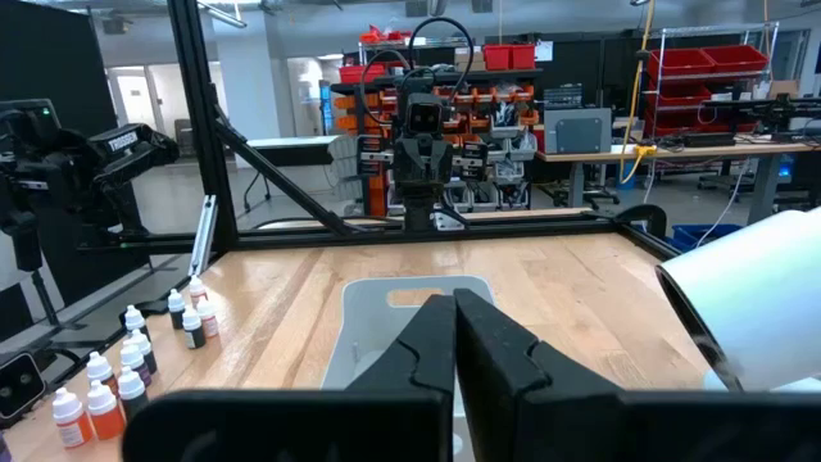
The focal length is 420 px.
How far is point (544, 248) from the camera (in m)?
0.705
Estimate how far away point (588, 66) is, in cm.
389.6
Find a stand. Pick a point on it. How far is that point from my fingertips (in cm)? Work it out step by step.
Where the fingertips would meet: at (453, 305), depth ≈ 10.9 cm
Stand: at (757, 295), depth ≈ 26.3 cm
Ahead = object depth - fingertip depth = 26.3 - 10.9 = 15.4 cm
Right of the fingertips ≈ 20.9 cm
Down from the fingertips ≈ 2.1 cm
Straight-line distance = sqrt(ahead^2 + right^2 + down^2) = sqrt(15.4^2 + 20.9^2 + 2.1^2) = 26.0 cm
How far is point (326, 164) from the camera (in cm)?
285.3
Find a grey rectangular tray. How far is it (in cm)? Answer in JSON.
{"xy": [373, 302], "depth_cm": 41.7}
